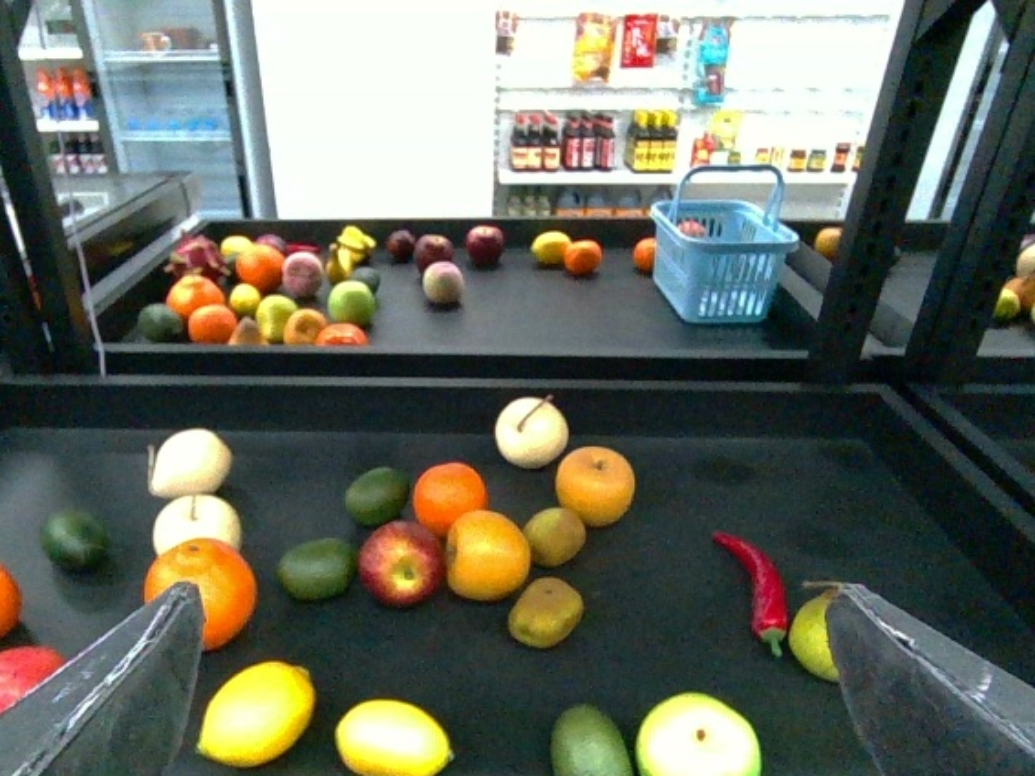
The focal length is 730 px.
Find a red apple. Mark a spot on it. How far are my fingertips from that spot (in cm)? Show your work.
Where the fingertips would meet: pixel (507, 611), depth: about 10.0 cm
Red apple: pixel (399, 562), depth: about 67.6 cm
Ahead = object depth - fingertip depth = 67.6 - 10.0 = 57.6 cm
Right of the fingertips: about -5.5 cm
Down from the fingertips: about 8.4 cm
Distance = sqrt(ahead^2 + right^2 + down^2) = sqrt(57.6^2 + (-5.5)^2 + 8.4^2) = 58.5 cm
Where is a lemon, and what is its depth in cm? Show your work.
Pixel: (260, 712)
Edge pixels: (210, 700), (303, 728)
Apparent span = sqrt((303 - 210)^2 + (728 - 700)^2) = 97 px
Physical span: about 7.2 cm
Depth = focal length * physical span / apparent span = 730 * 7.2 / 97 = 54.2 cm
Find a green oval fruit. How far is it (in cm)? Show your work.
Pixel: (317, 568)
Edge pixels: (277, 570), (355, 570)
Apparent span = 355 - 277 = 78 px
Physical span: about 7.5 cm
Depth = focal length * physical span / apparent span = 730 * 7.5 / 78 = 70.2 cm
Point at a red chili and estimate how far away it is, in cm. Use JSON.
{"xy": [768, 595], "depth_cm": 67.0}
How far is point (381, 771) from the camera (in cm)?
52.5
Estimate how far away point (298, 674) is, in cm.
57.7
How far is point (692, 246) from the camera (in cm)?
128.2
